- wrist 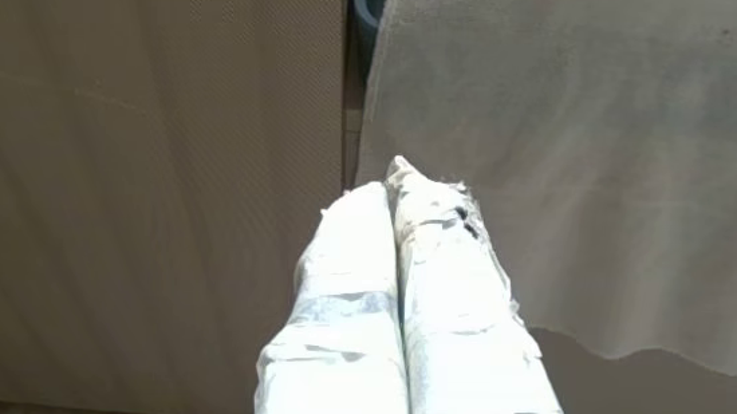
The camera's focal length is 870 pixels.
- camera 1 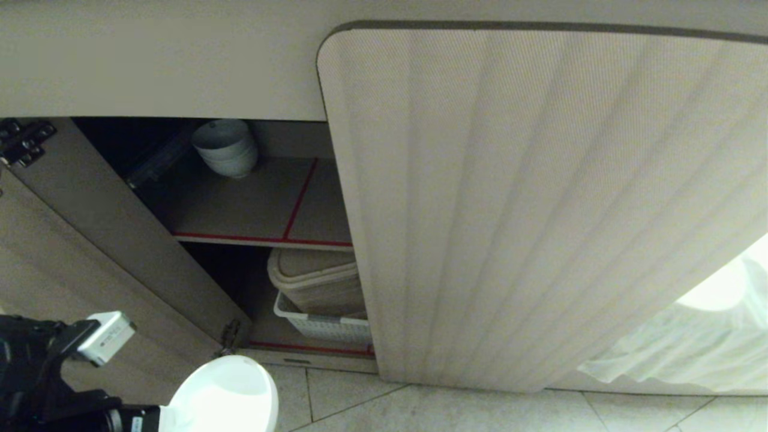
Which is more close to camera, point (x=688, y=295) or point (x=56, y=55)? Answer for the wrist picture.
Point (x=56, y=55).
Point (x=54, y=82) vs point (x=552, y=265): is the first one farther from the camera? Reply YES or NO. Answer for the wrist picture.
NO.
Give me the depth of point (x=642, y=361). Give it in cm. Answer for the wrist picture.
Roughly 54.3 centimetres.
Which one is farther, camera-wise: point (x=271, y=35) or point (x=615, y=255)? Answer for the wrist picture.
Point (x=615, y=255).
